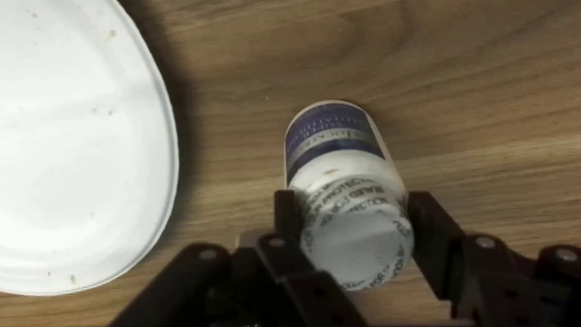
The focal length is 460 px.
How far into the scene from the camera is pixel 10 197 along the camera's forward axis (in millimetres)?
265

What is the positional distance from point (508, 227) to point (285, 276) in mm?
185

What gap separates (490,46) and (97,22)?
178 mm

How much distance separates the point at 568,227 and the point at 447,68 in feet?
0.364

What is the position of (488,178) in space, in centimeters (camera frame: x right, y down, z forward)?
(10.0, 0.7, 23.5)

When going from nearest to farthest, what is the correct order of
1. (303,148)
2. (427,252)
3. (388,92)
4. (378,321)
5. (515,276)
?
1. (515,276)
2. (427,252)
3. (303,148)
4. (388,92)
5. (378,321)

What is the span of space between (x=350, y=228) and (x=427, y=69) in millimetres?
97

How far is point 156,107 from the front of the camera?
0.696ft

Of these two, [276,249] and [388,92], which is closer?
[276,249]

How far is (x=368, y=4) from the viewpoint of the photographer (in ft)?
0.656

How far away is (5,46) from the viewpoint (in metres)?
0.222

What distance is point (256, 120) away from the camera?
231 millimetres

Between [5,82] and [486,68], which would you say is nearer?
[486,68]

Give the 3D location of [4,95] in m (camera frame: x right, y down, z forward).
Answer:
(-0.152, -0.036, 0.235)

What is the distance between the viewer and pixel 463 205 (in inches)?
9.59

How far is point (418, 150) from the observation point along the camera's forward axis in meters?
0.231

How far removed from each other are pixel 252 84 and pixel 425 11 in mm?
85

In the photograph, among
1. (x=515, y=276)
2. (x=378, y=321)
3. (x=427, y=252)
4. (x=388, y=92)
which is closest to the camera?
(x=515, y=276)

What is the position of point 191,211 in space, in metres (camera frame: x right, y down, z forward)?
(-0.057, 0.028, 0.261)

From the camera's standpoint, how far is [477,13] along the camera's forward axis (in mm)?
198

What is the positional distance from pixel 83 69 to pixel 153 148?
52 mm

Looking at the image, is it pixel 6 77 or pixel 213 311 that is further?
pixel 6 77

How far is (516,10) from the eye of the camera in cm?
19.5
